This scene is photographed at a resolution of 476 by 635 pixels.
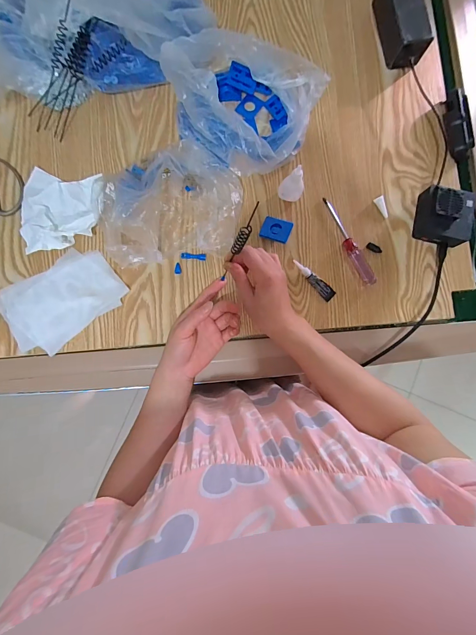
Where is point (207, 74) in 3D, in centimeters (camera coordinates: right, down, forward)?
(-4.5, -36.3, 46.5)

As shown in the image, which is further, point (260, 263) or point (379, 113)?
point (379, 113)

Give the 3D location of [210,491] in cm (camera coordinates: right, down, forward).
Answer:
(-2.3, 14.9, 26.6)

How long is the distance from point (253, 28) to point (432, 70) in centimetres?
30.8

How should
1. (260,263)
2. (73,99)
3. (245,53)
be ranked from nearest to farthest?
(260,263), (245,53), (73,99)

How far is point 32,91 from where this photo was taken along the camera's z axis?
465 mm

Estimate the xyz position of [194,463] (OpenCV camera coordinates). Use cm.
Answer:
(-4.1, 13.8, 29.5)

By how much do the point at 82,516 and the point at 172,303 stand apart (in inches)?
10.83

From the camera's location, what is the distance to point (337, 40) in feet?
1.700

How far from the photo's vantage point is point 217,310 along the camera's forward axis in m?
0.445

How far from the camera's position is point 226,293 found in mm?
468

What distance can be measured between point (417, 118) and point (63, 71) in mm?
556

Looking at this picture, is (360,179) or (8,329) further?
(360,179)

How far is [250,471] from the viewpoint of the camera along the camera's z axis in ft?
0.938

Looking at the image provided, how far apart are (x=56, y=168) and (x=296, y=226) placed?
1.249ft

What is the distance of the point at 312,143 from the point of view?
0.497m

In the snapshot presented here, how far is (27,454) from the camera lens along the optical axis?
4.593 ft

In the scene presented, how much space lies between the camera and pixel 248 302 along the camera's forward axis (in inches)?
15.79

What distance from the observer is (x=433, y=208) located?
45.6 cm

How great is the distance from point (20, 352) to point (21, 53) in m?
0.424

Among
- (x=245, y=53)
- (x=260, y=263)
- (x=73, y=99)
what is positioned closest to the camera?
(x=260, y=263)

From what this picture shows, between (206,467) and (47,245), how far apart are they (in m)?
0.382

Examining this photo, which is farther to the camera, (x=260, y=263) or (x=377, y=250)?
(x=377, y=250)
